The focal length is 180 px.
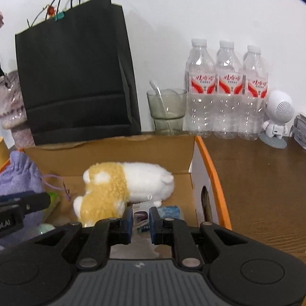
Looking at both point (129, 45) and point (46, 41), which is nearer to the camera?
point (46, 41)

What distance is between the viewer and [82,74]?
0.286m

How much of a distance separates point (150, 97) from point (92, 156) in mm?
197

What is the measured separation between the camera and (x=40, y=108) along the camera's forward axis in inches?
12.80

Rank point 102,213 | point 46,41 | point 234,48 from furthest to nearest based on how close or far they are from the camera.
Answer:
point 234,48
point 46,41
point 102,213

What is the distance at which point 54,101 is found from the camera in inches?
12.48

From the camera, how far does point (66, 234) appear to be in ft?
0.231

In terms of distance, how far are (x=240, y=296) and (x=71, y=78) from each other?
368 mm

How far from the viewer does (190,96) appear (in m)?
0.353

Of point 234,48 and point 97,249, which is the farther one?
point 234,48

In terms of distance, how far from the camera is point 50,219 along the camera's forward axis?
21.4 cm

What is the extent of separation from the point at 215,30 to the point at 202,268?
0.429 m

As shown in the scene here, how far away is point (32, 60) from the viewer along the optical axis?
0.271m

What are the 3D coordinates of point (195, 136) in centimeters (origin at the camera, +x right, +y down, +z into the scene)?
(6.2, -2.4, 25.3)

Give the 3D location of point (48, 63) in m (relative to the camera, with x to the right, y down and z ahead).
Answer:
(-0.207, -0.190, 0.277)

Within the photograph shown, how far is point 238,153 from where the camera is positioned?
1.104ft

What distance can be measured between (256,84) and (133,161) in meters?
0.303

